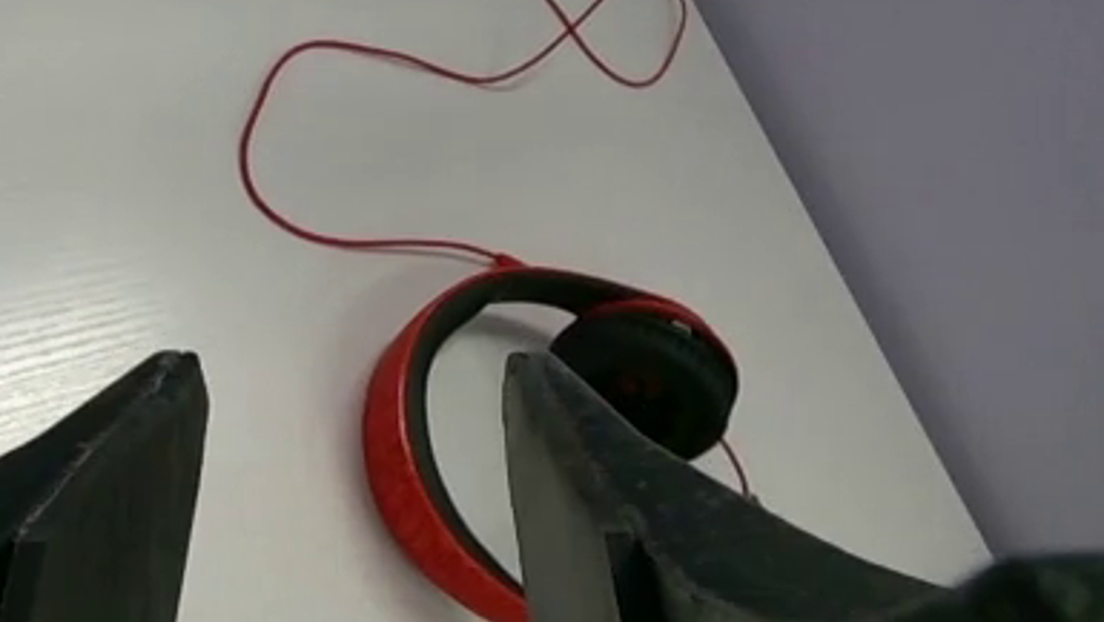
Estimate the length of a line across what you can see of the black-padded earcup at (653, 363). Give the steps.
True span ≈ 7.8 cm
Endpoints: (597, 313), (723, 426)
Apparent span = sqrt((723 - 597)^2 + (426 - 313)^2) = 169 px
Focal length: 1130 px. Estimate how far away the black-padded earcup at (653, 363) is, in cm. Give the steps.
Distance = focal length * true span / apparent span = 1130 * 7.8 / 169 = 52.2 cm
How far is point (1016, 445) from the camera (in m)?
0.733
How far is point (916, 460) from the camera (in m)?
0.730
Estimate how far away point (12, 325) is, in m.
0.416
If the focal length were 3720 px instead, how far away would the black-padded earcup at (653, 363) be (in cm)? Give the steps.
Distance = focal length * true span / apparent span = 3720 * 7.8 / 169 = 171.7 cm
